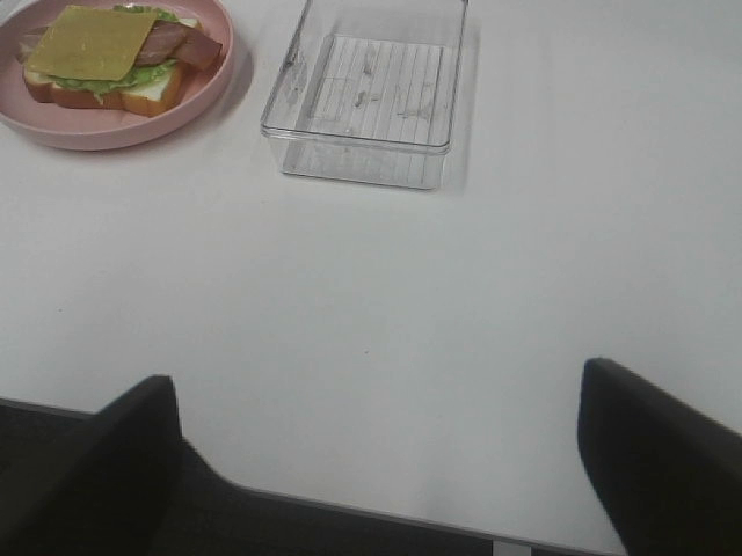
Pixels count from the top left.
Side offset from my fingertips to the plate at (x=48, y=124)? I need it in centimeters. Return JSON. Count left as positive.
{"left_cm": 24.2}
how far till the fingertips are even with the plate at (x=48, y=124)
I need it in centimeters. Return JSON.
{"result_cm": 36.3}
